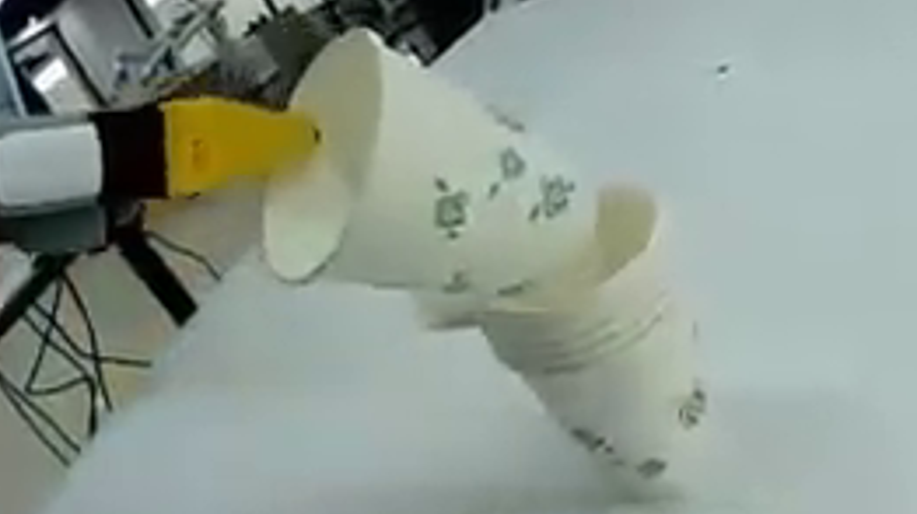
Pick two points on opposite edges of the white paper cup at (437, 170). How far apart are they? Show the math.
True span ~ 5.7 cm
Opposite edges: (368, 285), (479, 103)
Apparent span = sqrt((479 - 368)**2 + (285 - 103)**2) = 213 px
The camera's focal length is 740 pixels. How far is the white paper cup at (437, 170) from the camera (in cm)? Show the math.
Depth = focal length * true span / apparent span = 740 * 5.7 / 213 = 19.8 cm
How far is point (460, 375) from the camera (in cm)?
40.9
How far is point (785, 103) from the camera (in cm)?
49.0
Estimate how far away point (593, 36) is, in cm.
83.0
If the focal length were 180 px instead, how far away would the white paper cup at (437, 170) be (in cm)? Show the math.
Depth = focal length * true span / apparent span = 180 * 5.7 / 213 = 4.8 cm
